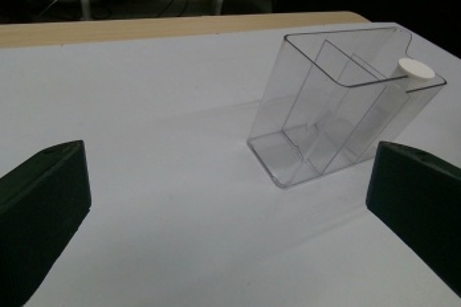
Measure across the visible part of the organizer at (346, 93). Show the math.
True size ~ 16.2 cm
Opposite edges: (253, 151), (411, 37)
Apparent size = sqrt((411 - 253)**2 + (151 - 37)**2) = 195 px
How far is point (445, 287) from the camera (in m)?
0.20
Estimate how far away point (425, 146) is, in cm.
30.7
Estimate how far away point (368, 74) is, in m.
0.23
